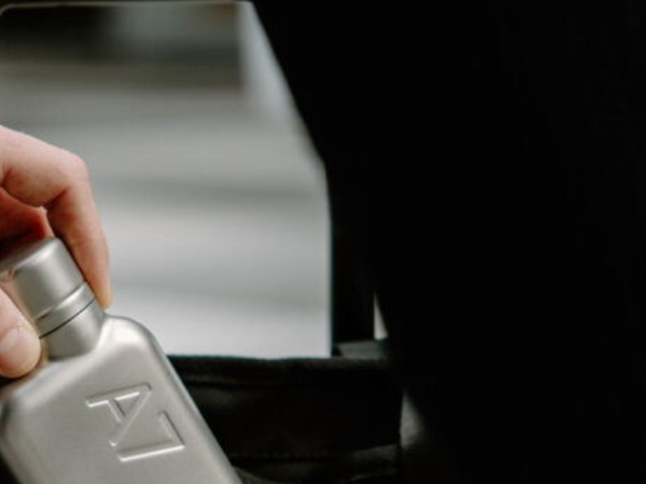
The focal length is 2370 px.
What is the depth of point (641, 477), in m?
0.645
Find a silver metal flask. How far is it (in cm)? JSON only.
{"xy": [111, 431], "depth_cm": 92.4}
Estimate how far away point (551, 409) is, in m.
0.632
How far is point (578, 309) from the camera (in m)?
0.622
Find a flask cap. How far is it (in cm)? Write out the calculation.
Location: (43, 281)
Endpoints: (6, 254), (79, 311)
Span in pixels = sqrt((79 - 6)^2 + (311 - 254)^2) = 93 px
Real span ≈ 3.6 cm
Distance from the camera = focal length * real span / span in pixels = 2370 * 3.6 / 93 = 91.7 cm
